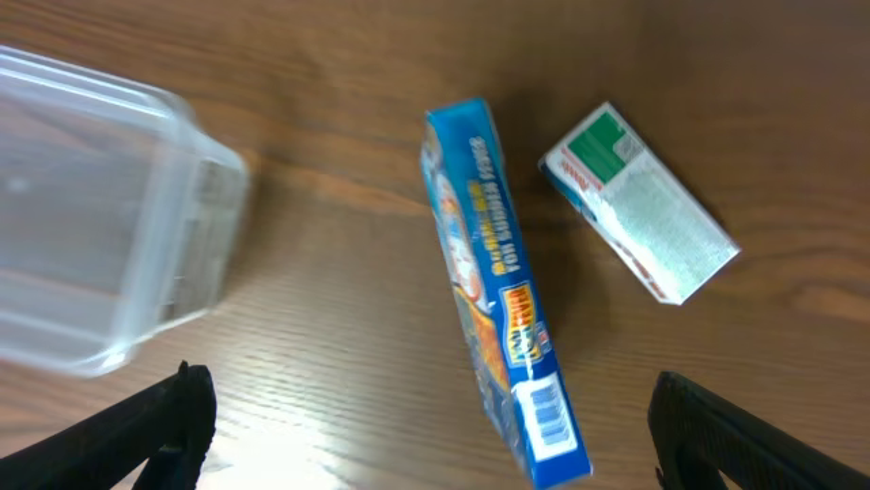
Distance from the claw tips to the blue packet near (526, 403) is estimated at 10.4 cm.
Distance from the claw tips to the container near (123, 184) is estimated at 29.2 cm.
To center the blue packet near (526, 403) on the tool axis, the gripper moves 4.0 cm right and 6.7 cm down.
